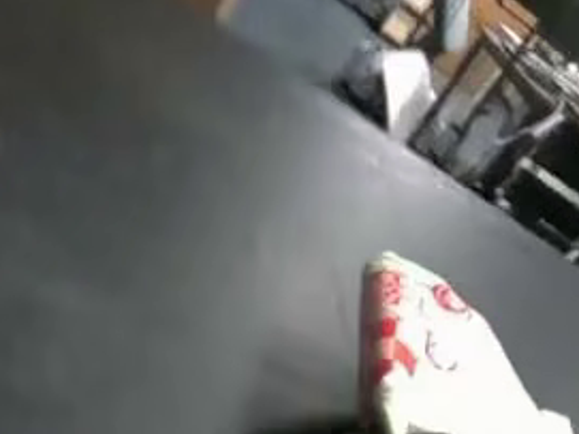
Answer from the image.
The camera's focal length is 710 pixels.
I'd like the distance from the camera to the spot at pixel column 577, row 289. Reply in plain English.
The spot at pixel column 577, row 289 is at a depth of 0.588 meters.
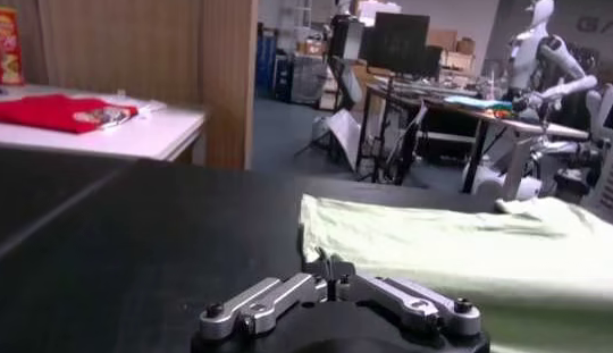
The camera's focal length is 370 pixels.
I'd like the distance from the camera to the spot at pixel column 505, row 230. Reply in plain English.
The spot at pixel column 505, row 230 is at a depth of 0.512 meters.
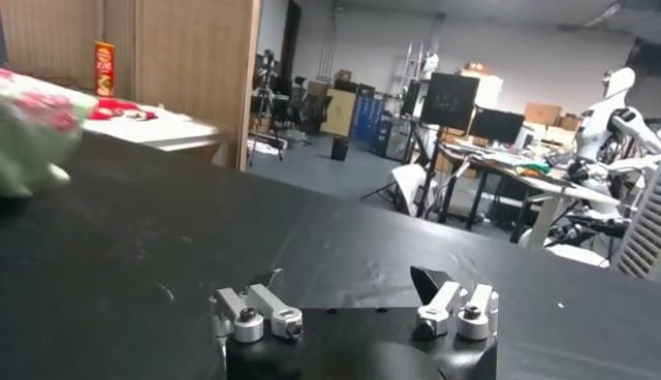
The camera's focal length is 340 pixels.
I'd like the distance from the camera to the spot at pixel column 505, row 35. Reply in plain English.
The spot at pixel column 505, row 35 is at a depth of 6.879 meters.
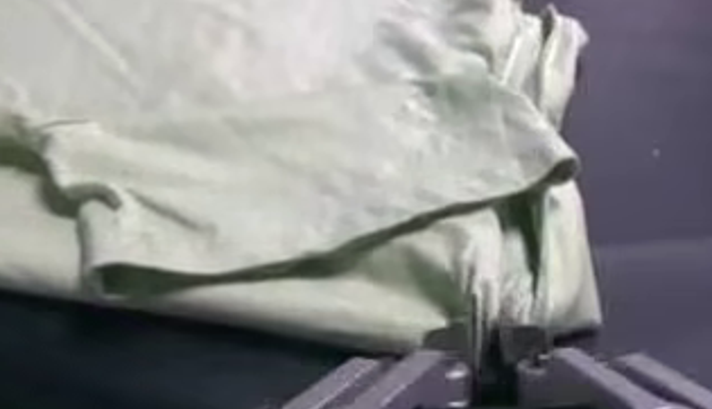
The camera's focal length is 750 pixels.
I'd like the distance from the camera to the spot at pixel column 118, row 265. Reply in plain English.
The spot at pixel column 118, row 265 is at a depth of 0.277 meters.
